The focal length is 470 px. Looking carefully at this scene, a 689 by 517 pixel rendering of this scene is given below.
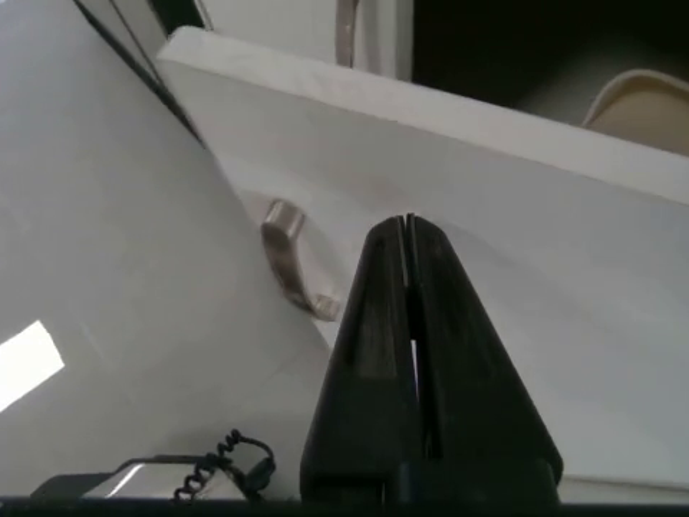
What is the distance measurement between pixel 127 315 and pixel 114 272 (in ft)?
0.382

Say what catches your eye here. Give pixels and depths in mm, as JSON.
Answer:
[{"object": "glossy pale floor", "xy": [45, 217], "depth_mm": 1194}]

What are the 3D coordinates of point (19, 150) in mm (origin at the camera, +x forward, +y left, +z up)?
(1293, 862, 289)

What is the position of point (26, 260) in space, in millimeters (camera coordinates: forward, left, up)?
(1154, 752, -5)

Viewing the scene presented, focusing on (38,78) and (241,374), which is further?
(38,78)

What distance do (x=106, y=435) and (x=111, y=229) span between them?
0.471m

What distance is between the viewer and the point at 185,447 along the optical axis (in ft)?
3.045

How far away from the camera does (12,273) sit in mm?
1148

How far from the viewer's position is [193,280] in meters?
1.061

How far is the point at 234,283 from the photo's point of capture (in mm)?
1042

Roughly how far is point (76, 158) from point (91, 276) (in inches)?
13.75

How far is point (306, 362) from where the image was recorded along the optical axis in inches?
37.44

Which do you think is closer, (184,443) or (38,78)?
(184,443)

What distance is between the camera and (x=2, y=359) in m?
1.067

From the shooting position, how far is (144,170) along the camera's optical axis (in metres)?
1.198

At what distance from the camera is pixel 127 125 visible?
1265 mm

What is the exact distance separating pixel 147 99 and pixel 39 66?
15.56 inches
